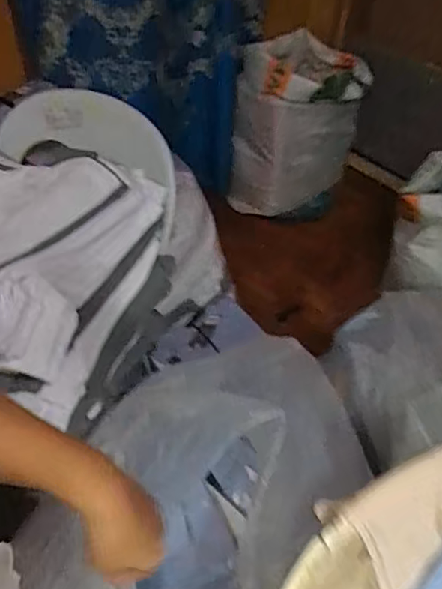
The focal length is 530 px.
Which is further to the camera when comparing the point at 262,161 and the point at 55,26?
the point at 262,161

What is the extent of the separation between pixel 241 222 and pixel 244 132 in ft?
1.107

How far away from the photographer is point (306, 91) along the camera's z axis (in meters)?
1.565

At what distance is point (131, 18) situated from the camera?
1.397 meters

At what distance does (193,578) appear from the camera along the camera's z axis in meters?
0.708

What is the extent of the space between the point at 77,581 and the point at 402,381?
67.3cm

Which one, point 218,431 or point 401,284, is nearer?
point 218,431

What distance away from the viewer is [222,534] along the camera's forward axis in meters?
0.722

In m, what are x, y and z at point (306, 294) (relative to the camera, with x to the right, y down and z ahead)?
(0.268, 0.001, 1.642)

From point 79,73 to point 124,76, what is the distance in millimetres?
130

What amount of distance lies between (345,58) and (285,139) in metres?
0.430

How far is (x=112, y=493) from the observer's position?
0.365 metres

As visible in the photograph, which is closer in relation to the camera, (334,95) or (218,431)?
(218,431)

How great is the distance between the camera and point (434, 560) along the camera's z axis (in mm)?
473

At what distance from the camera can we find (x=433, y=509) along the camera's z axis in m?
0.456

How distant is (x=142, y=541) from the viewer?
1.235 feet

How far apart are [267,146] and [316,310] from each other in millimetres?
554

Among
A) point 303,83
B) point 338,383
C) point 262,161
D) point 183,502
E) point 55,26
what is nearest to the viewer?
point 183,502

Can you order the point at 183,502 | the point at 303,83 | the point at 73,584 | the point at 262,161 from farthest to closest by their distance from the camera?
the point at 262,161 → the point at 303,83 → the point at 183,502 → the point at 73,584

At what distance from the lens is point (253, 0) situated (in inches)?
66.81

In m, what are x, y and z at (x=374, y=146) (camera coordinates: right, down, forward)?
(0.574, -0.554, 1.956)

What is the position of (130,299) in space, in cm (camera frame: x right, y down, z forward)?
(-14.0, 0.8, 81.7)

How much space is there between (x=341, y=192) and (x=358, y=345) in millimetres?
1077
